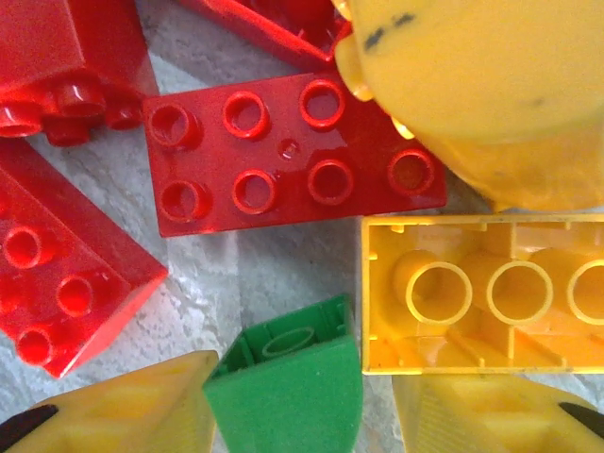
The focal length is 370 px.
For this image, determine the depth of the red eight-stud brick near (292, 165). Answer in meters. It's 0.080 meters away.
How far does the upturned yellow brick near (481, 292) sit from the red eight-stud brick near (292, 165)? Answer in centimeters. That's roughly 4.9 centimeters.
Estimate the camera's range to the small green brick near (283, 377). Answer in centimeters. The small green brick near (283, 377) sits about 7.4 centimeters away.
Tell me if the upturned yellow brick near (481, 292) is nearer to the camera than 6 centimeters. nope
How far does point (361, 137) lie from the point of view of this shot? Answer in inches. About 3.1 inches from the camera.
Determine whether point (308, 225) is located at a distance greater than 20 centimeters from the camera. nope
